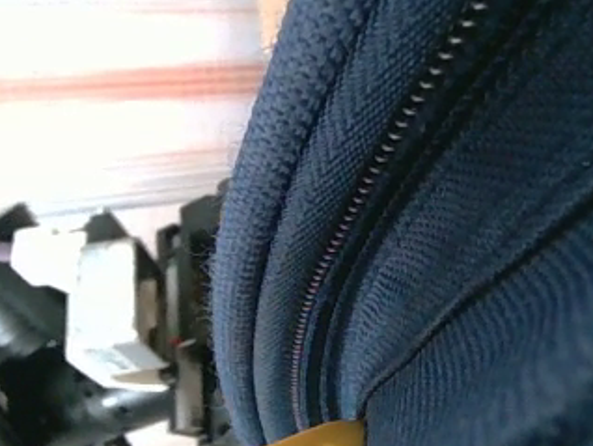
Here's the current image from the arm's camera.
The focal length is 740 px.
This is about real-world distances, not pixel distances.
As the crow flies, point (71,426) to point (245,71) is 46.6 cm.
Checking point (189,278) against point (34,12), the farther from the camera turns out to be point (34,12).
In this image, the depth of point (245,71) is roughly 76.0 cm.
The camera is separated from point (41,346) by 35.9 cm.
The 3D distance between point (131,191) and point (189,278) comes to 40.7 cm.
